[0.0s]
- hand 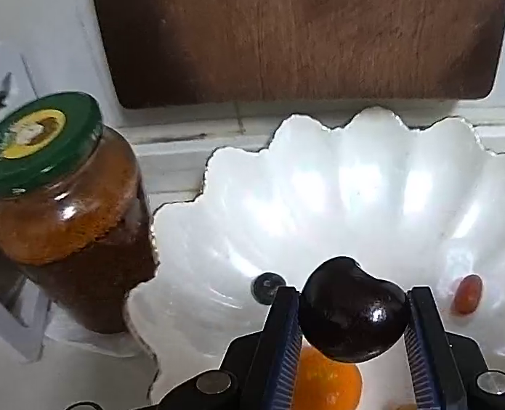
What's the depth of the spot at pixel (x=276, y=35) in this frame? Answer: ~0.265 m
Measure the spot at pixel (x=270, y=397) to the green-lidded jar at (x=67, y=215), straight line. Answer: ~0.176 m
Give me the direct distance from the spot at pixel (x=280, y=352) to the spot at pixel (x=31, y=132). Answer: ~0.198 m
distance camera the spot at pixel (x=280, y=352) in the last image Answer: ~0.093 m
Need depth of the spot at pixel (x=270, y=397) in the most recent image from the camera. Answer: ~0.080 m
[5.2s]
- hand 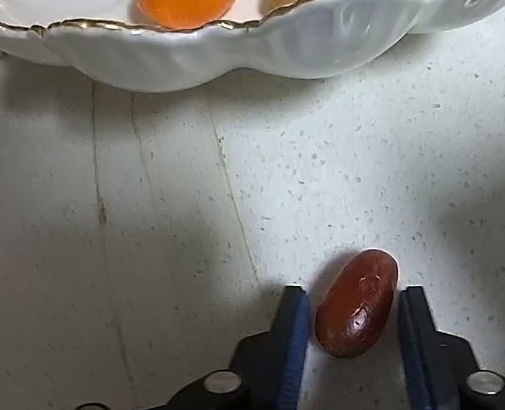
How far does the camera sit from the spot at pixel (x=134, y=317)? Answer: ~0.138 m
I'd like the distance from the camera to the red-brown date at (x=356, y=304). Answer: ~0.113 m
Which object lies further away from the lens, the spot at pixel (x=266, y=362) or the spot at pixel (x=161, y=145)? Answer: the spot at pixel (x=161, y=145)
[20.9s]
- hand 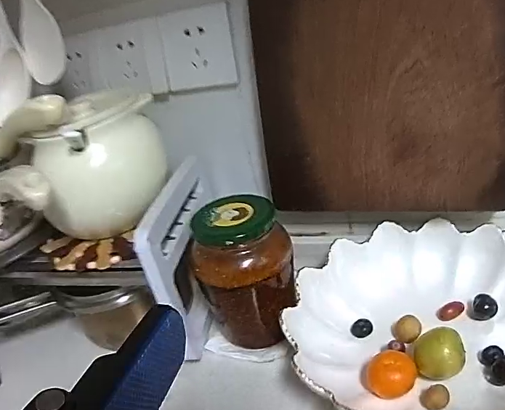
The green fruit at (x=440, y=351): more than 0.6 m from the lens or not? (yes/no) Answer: no
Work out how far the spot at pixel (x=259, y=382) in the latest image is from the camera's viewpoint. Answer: ~0.420 m
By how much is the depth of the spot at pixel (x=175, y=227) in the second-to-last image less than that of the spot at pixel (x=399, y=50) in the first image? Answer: 0.111 m
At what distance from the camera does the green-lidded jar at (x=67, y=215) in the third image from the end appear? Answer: ~0.222 m
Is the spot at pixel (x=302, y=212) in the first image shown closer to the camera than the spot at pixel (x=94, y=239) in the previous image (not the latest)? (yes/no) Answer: no
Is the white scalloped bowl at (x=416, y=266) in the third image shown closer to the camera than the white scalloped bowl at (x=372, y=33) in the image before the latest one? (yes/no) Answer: no
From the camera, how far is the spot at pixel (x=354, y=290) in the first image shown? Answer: ~0.108 m
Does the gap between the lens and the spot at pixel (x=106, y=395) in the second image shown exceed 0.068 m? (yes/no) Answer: yes
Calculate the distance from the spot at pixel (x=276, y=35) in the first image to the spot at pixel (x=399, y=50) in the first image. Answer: ~0.079 m
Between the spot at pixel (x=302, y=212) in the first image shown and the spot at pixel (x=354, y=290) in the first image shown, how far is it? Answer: ~0.213 m
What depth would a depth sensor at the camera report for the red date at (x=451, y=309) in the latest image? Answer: ~0.421 m
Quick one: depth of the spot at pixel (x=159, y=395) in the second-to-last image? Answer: ~0.127 m
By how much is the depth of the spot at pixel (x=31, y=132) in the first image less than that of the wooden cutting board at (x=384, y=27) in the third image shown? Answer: 0.155 m
